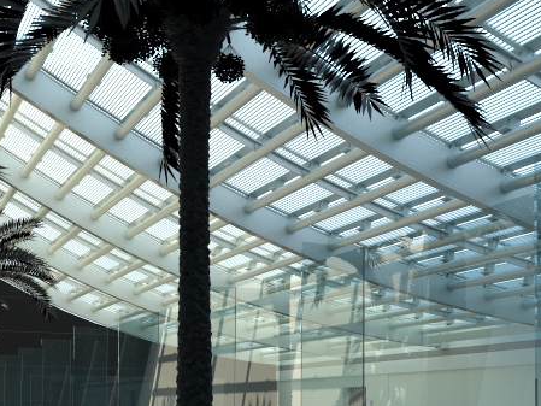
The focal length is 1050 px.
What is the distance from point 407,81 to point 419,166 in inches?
326

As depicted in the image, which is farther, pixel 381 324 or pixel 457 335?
pixel 381 324

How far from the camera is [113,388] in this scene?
49.6ft

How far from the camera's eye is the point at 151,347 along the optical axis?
42.7 feet

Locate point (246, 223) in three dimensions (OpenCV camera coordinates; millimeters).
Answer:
(-474, 417, 20818)

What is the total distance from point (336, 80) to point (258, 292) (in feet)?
6.99

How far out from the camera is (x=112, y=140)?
20.1 m

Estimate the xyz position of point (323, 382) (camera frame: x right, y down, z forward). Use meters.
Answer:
(0.39, 1.32, 7.65)

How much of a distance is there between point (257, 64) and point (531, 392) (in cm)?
948

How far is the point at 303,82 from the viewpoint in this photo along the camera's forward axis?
10.2 m

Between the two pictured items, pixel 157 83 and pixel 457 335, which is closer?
pixel 457 335

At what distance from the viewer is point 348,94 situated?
408 inches

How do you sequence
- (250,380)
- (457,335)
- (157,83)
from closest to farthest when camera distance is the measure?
(457,335), (250,380), (157,83)

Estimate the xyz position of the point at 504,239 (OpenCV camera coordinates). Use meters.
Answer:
(1.38, 0.22, 6.27)

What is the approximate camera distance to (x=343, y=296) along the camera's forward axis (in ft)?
25.7

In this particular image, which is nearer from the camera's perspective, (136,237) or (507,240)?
(507,240)

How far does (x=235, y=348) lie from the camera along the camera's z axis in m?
10.4

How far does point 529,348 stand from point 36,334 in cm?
3317

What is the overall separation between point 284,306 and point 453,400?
116 inches

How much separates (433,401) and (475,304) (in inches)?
30.9

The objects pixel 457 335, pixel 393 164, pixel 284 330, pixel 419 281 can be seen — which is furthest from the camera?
pixel 393 164

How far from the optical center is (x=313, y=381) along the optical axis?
7.62 m

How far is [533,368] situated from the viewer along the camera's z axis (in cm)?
586
